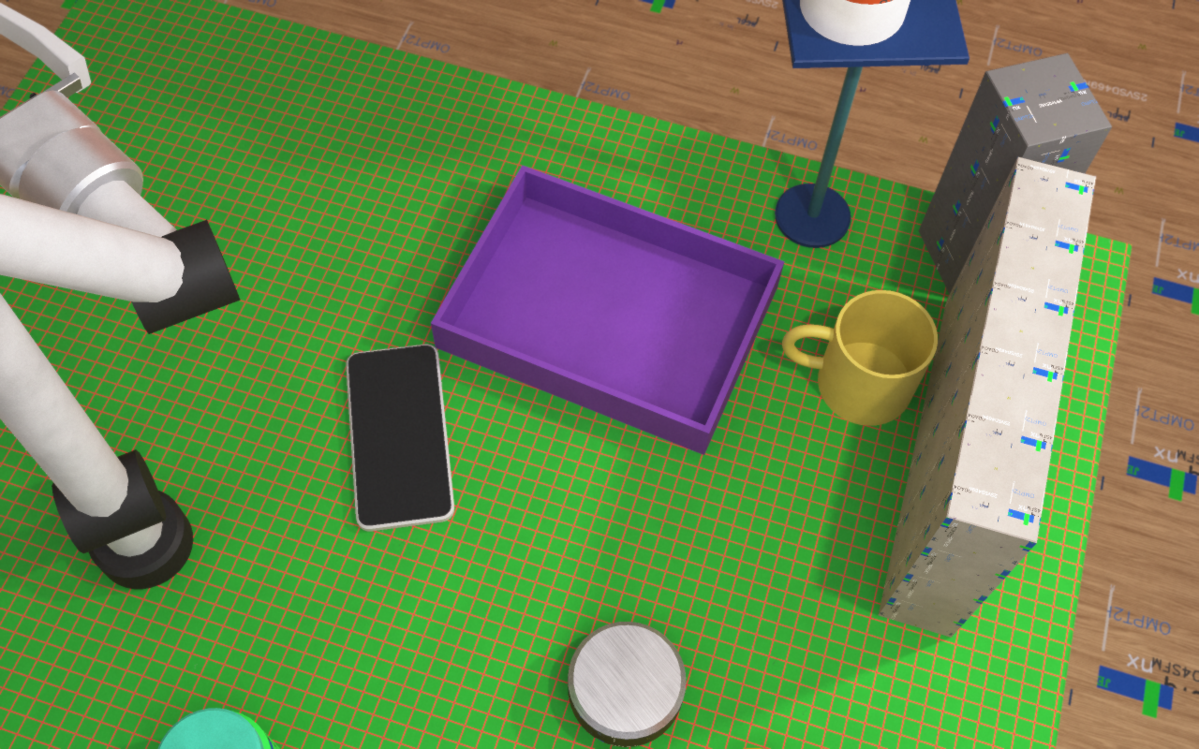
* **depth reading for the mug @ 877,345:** 109.0 cm
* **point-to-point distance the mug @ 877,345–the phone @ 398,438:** 40.7 cm
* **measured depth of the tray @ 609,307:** 110.4 cm
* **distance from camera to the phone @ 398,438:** 103.6 cm
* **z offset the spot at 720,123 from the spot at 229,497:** 138.4 cm
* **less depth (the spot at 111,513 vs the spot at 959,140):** the spot at 111,513
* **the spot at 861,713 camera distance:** 94.9 cm
